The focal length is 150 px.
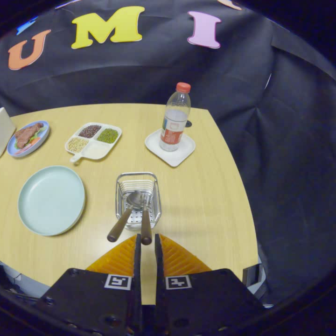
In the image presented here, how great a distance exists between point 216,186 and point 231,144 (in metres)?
0.746

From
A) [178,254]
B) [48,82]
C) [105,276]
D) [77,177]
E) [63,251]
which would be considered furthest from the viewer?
[48,82]

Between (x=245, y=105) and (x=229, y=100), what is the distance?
0.360 ft

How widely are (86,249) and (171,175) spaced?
29.8cm

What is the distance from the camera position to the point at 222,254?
26.6cm

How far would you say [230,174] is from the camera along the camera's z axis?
0.425 metres

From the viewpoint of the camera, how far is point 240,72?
0.559 meters

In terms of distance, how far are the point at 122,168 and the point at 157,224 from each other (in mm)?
196

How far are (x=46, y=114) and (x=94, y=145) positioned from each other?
1.494 ft

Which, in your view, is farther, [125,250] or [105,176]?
[105,176]

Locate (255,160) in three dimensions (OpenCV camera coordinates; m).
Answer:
(0.570, -0.060, 0.861)

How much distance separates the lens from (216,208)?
1.133ft

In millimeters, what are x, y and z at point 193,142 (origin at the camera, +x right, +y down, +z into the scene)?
(85, -96, 477)

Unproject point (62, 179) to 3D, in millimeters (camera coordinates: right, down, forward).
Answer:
(-278, 35, 325)

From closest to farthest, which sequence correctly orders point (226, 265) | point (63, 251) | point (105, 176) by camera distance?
point (63, 251)
point (226, 265)
point (105, 176)

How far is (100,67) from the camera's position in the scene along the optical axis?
1.619 feet

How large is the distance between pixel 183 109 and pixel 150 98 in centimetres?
46.9

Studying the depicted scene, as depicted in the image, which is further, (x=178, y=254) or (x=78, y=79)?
(x=78, y=79)

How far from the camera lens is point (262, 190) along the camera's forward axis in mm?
825

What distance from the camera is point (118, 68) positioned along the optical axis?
0.520m

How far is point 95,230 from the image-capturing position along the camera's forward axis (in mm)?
271

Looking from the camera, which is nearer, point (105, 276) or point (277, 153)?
point (105, 276)

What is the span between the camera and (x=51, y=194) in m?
0.293
